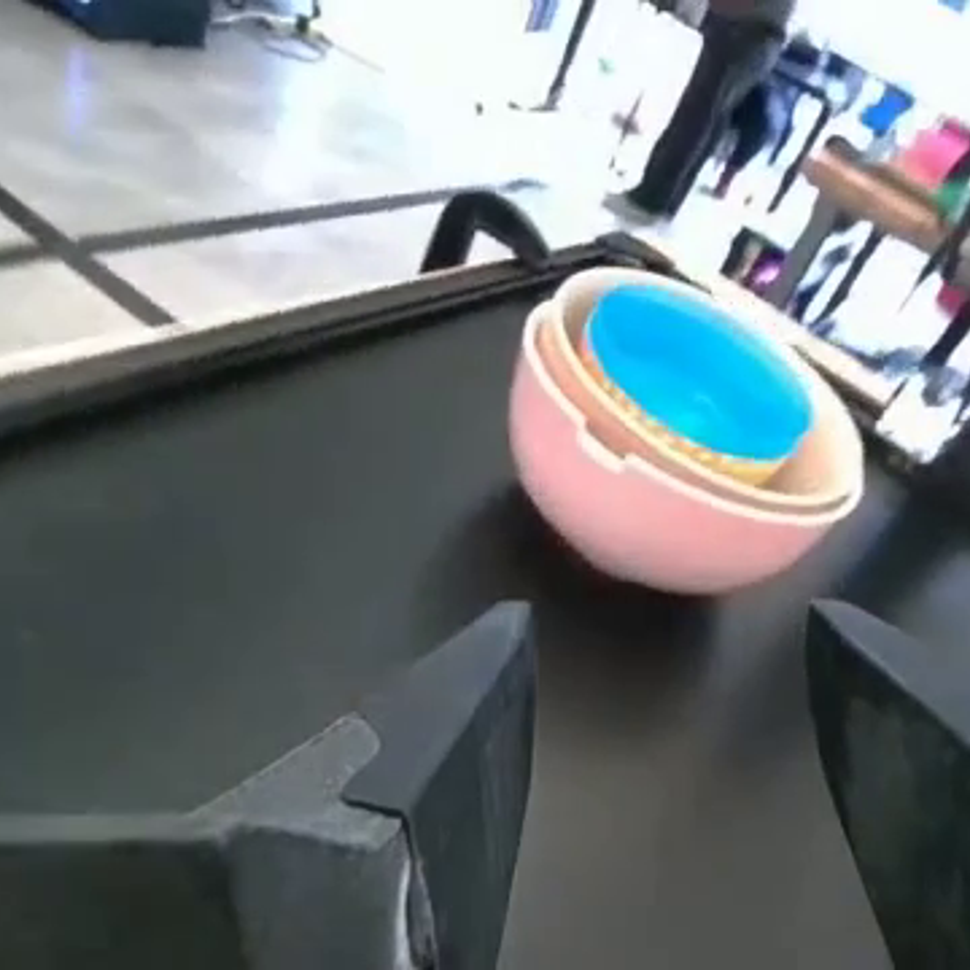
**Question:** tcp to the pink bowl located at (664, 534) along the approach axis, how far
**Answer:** 26.1 centimeters

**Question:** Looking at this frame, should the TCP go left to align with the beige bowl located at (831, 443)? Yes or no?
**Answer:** no

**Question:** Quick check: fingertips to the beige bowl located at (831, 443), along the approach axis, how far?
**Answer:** 33.9 centimeters

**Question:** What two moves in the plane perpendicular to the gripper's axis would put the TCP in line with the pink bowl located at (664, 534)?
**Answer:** 2.2 centimeters right, then 9.4 centimeters down

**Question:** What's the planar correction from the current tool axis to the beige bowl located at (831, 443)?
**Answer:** 11.4 centimeters right, then 7.5 centimeters down

